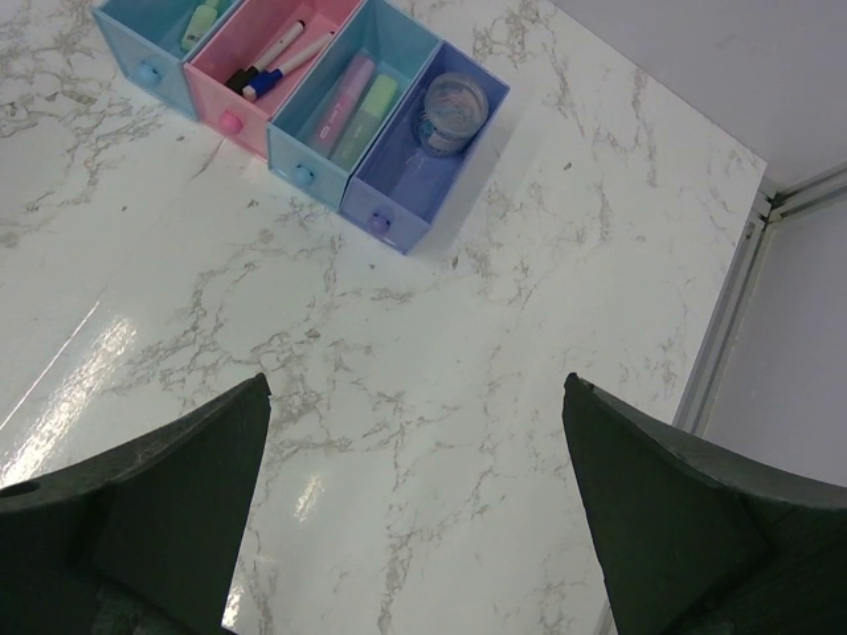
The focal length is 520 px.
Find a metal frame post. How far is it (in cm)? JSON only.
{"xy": [741, 304], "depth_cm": 60.9}
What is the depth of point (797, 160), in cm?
61.4
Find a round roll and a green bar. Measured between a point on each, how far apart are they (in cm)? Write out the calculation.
Round roll: at (449, 106), depth ≈ 46.8 cm
Green bar: at (372, 103), depth ≈ 48.4 cm
Gap in the image plane ≈ 7.2 cm
Depth gap = 48.4 − 46.8 = 1.6 cm
Distance = √(gap in the image plane² + depth gap²) = √(7.2² + 1.6²) = 7.4 cm
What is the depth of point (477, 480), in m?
0.463
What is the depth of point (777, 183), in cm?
65.0
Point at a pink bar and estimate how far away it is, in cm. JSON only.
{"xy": [342, 94], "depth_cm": 47.9}
